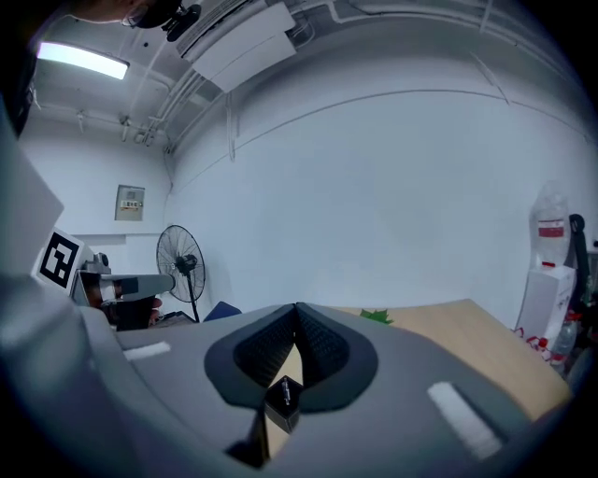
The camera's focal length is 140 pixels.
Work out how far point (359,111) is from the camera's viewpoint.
Its depth is about 28 inches.
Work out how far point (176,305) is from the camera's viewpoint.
Its depth is about 72 inches.
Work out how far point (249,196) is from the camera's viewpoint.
Its depth is about 44 inches.
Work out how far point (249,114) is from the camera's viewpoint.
Its depth is about 47 inches.
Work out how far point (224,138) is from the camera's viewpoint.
Its depth is about 51 inches.
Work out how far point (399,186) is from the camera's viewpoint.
Its depth is about 26 inches.
